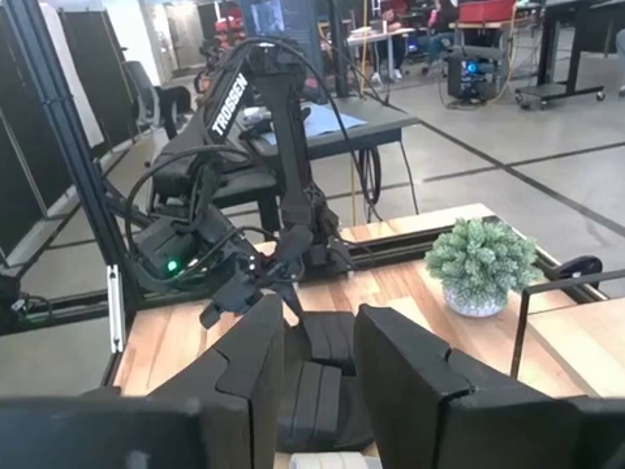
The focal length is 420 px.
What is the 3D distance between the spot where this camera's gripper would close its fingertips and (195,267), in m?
0.413

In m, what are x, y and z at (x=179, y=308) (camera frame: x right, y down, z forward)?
(-0.254, 0.140, 0.782)

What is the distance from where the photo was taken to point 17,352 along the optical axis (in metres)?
2.061

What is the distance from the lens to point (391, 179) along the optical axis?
344.4 cm

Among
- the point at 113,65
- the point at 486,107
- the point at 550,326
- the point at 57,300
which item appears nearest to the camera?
the point at 550,326

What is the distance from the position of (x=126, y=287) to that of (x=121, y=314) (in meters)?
0.062

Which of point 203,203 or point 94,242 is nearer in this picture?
point 203,203

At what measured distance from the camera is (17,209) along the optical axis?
3111mm

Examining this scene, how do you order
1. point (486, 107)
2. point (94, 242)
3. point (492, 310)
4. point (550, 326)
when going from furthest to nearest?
point (486, 107) → point (94, 242) → point (492, 310) → point (550, 326)

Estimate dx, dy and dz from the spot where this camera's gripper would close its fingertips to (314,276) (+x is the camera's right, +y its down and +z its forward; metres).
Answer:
(0.000, 0.060, 0.689)

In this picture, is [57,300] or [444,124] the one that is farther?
[444,124]

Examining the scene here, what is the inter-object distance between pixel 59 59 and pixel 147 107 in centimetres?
445.2

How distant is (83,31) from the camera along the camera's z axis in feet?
13.471

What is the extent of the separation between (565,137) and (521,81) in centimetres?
181.8

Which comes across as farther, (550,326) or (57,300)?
(57,300)

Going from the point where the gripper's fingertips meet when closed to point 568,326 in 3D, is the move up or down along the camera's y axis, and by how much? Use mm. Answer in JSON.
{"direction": "down", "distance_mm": 70}

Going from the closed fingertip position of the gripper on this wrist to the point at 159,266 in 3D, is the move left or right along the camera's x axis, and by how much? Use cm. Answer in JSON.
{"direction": "left", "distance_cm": 17.4}

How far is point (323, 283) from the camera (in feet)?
2.622

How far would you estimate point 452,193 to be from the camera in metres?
3.153

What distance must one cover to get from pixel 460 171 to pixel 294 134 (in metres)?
3.078

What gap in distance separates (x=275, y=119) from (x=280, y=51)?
0.101 metres

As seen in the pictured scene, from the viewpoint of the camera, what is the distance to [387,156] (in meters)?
3.943

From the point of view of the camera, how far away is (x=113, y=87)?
4441 millimetres

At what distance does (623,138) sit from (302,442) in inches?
167.09

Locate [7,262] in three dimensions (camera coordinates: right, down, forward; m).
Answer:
(-2.242, 0.205, 2.900)

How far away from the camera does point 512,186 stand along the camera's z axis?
313.6 cm

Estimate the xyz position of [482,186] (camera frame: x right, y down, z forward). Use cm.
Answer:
(123.5, -34.8, 319.1)
